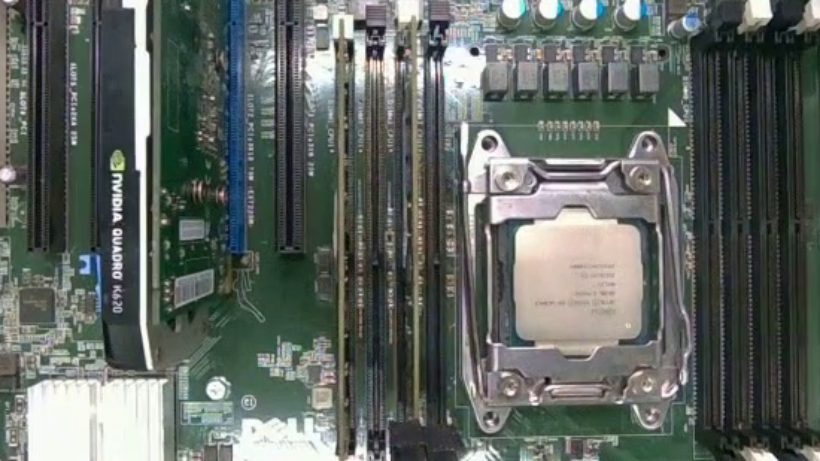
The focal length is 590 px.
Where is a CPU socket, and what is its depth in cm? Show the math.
Pixel: (574, 318)
Endpoints: (458, 278), (680, 274)
Size in pixels = sqrt((680 - 458)^2 + (278 - 274)^2) = 222 px
True size ≈ 7.6 cm
Distance from the camera = focal length * true size / size in pixels = 590 * 7.6 / 222 = 20.2 cm
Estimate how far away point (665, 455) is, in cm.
20.4
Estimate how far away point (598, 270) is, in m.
0.197
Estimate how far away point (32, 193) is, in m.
0.192
